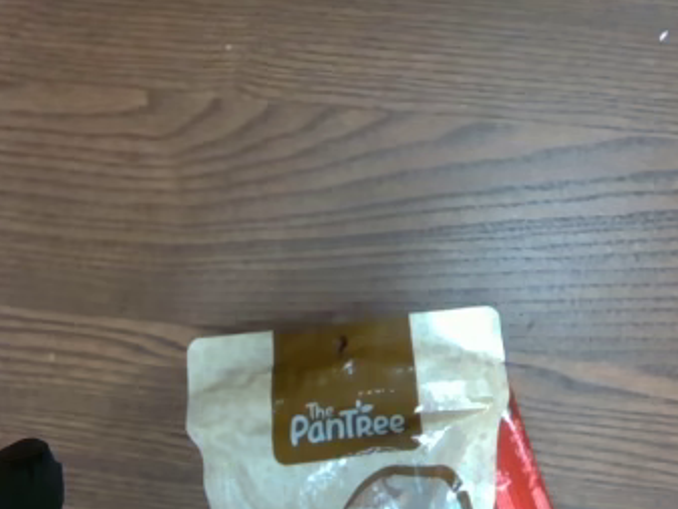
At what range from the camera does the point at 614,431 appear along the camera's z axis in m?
0.32

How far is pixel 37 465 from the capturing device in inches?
3.64

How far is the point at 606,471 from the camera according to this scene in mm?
319

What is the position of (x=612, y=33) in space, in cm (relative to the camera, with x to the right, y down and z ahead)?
(14.8, -12.0, 33.9)

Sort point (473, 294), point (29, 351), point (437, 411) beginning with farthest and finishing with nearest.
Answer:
point (29, 351)
point (473, 294)
point (437, 411)

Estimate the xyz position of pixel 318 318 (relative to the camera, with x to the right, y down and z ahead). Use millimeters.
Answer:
(-9, 33, 343)

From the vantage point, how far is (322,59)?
0.36 m

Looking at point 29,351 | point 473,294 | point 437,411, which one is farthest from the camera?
point 29,351

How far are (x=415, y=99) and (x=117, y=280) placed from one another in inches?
7.28

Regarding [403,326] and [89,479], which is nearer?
[403,326]

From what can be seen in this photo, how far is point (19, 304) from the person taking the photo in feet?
1.19

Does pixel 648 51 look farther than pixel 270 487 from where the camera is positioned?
Yes

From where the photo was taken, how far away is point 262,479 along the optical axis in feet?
1.03

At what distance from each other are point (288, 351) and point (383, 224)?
0.267 ft

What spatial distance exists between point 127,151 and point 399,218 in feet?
0.50

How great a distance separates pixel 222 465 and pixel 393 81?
8.44 inches

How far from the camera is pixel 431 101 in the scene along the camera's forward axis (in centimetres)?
34.7

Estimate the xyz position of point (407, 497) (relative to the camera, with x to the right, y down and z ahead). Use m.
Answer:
(0.033, 0.116, 0.310)

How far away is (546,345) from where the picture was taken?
1.077 ft

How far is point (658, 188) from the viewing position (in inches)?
12.94

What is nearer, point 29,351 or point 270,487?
point 270,487

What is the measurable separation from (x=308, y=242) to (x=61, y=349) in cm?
14.1
